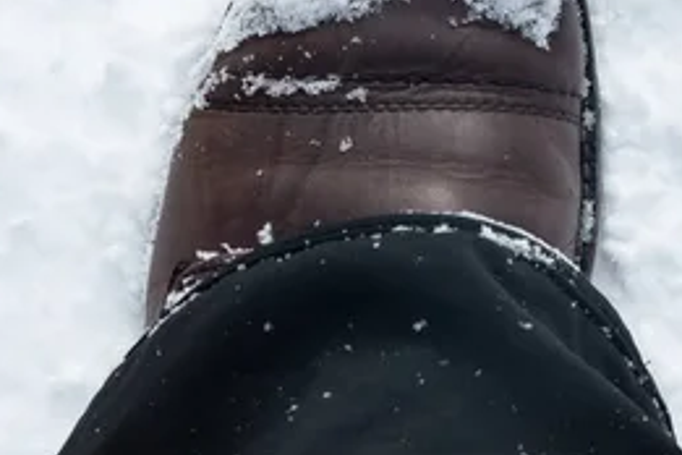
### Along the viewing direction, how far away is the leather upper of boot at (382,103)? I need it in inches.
20.0

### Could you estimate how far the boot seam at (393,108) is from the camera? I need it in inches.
19.9

